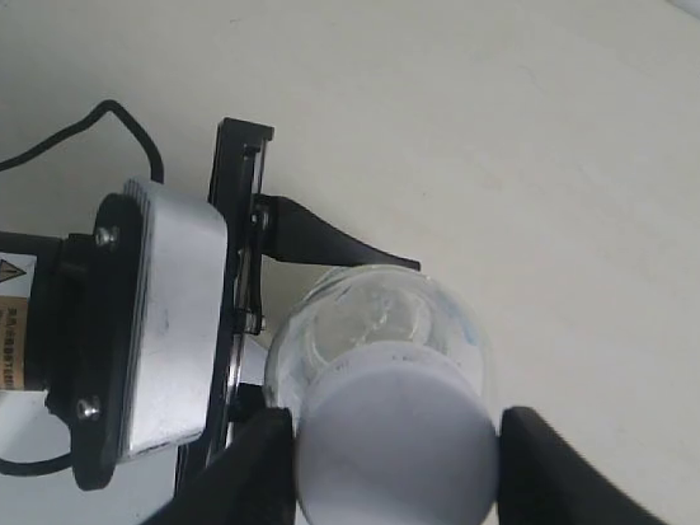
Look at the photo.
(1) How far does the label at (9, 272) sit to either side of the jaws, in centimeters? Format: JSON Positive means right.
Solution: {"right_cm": -11.4}
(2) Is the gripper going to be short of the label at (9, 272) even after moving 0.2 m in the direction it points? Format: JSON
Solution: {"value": false}
